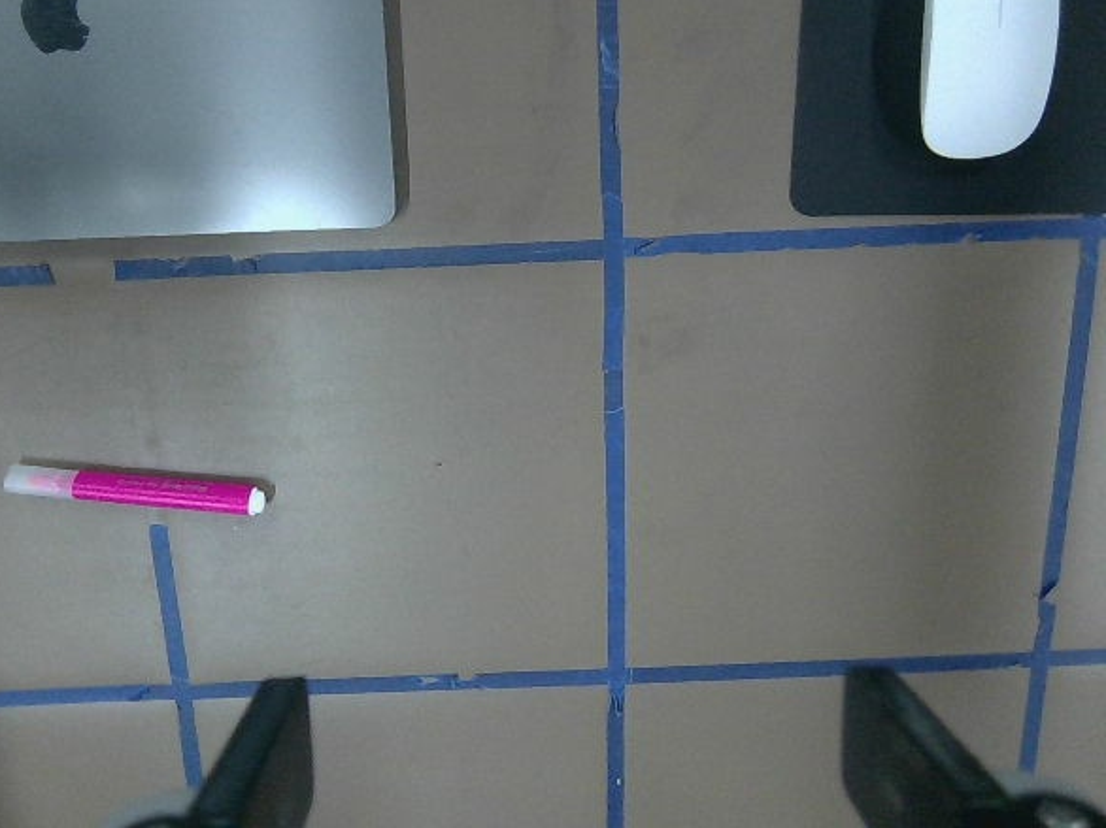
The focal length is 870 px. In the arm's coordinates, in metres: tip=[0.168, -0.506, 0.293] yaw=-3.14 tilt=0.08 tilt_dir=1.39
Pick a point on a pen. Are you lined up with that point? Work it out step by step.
Pen: at (138, 489)
Spot straight below the gripper: (539, 388)
Offset right in the picture ~ -0.209 m
Offset up in the picture ~ -0.050 m
Picture right, in the arm's axes = (cos(yaw), sin(yaw)) = (cos(-3.14), sin(-3.14)) = (-1.000, -0.002)
Picture up, in the arm's axes = (-sin(yaw), cos(yaw)) = (0.002, -1.000)
Move = offset right * picture right + offset up * picture up = -0.209 * (-1.000, -0.002) + (-0.050) * (0.002, -1.000) = (0.209, 0.050) m
Goal = tip + move = (0.168, -0.506) + (0.209, 0.050) = (0.377, -0.456) m
Length of the move = sqrt(0.209**2 + 0.050**2) = 0.215 m
Lined up (within 0.02 m)? 0.215 >= 0.02, so no
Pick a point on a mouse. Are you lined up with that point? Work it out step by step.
Mouse: at (989, 34)
Spot straight below the gripper: (539, 388)
Offset right in the picture ~ 0.201 m
Offset up in the picture ~ 0.166 m
Picture right, in the arm's axes = (cos(yaw), sin(yaw)) = (cos(-3.14), sin(-3.14)) = (-1.000, -0.002)
Picture up, in the arm's axes = (-sin(yaw), cos(yaw)) = (0.002, -1.000)
Move = offset right * picture right + offset up * picture up = 0.201 * (-1.000, -0.002) + 0.166 * (0.002, -1.000) = (-0.201, -0.166) m
Goal = tip + move = (0.168, -0.506) + (-0.201, -0.166) = (-0.033, -0.672) m
Length of the move = sqrt((-0.201)**2 + (-0.166)**2) = 0.261 m
Lined up (within 0.02 m)? 0.261 >= 0.02, so no
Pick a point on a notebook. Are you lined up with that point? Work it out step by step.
Notebook: at (142, 93)
Spot straight below the gripper: (539, 388)
Offset right in the picture ~ -0.187 m
Offset up in the picture ~ 0.147 m
Picture right, in the arm's axes = (cos(yaw), sin(yaw)) = (cos(-3.14), sin(-3.14)) = (-1.000, -0.002)
Picture up, in the arm's axes = (-sin(yaw), cos(yaw)) = (0.002, -1.000)
Move = offset right * picture right + offset up * picture up = -0.187 * (-1.000, -0.002) + 0.147 * (0.002, -1.000) = (0.187, -0.147) m
Goal = tip + move = (0.168, -0.506) + (0.187, -0.147) = (0.355, -0.653) m
Length of the move = sqrt(0.187**2 + (-0.147)**2) = 0.238 m
Lined up (within 0.02 m)? 0.238 >= 0.02, so no
